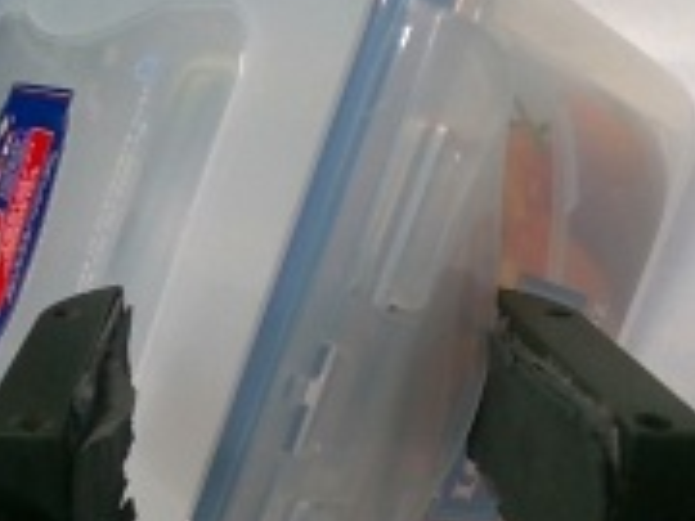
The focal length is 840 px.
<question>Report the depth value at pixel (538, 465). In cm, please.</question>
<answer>8.3 cm</answer>
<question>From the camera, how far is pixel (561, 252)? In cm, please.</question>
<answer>10.8 cm</answer>
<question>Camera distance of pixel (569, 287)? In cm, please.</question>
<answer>11.3 cm</answer>
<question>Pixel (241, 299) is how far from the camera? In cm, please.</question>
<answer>8.6 cm</answer>
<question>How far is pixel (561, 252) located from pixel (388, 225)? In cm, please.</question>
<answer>3.5 cm</answer>
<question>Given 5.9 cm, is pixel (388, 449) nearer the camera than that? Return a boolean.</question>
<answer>false</answer>
